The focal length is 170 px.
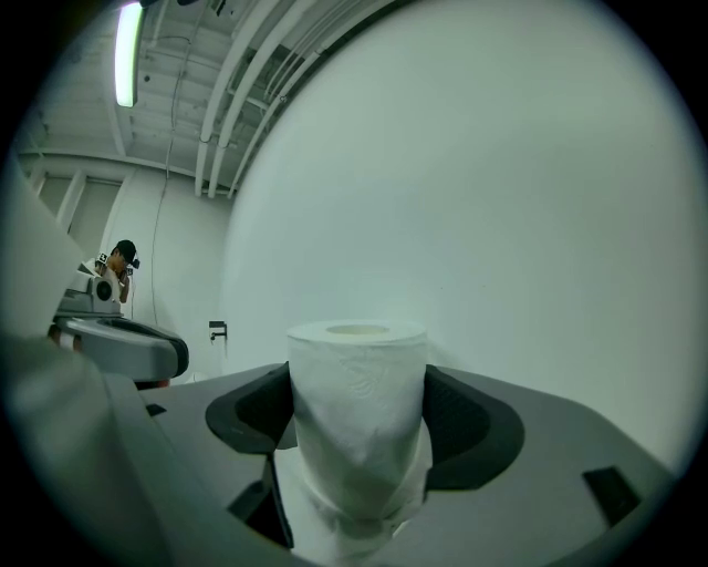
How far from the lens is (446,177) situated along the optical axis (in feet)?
0.42

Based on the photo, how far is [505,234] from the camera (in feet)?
0.31

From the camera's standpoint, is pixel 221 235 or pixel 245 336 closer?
pixel 245 336

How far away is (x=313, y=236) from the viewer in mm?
268

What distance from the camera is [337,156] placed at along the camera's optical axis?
0.839 ft

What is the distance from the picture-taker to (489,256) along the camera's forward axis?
103mm

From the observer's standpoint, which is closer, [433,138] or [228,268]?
[433,138]

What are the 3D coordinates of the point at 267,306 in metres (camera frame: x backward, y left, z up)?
(-0.383, 0.220, -0.054)

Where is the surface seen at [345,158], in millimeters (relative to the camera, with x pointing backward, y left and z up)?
(-239, 17, 209)

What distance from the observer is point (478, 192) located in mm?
109

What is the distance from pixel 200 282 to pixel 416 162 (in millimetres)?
2366

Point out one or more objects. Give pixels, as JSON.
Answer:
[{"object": "toilet paper roll", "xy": [356, 410]}]

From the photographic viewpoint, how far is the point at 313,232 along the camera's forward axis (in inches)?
10.67

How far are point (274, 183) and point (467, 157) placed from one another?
1.989 feet

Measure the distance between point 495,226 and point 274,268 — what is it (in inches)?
15.91

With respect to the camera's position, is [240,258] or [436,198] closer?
[436,198]

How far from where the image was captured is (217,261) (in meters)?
1.72

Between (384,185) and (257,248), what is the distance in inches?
19.94
